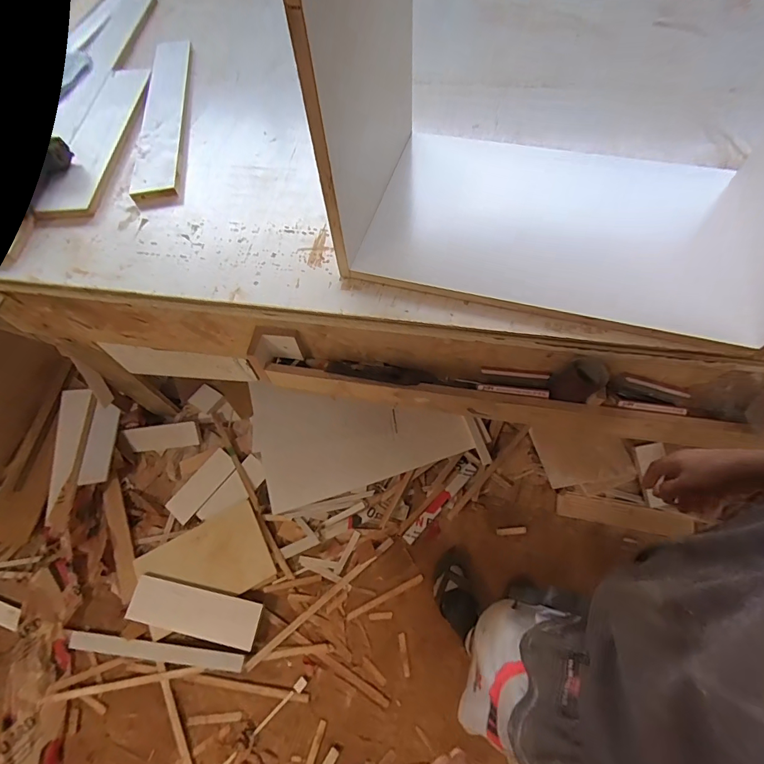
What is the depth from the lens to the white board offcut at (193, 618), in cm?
112.3
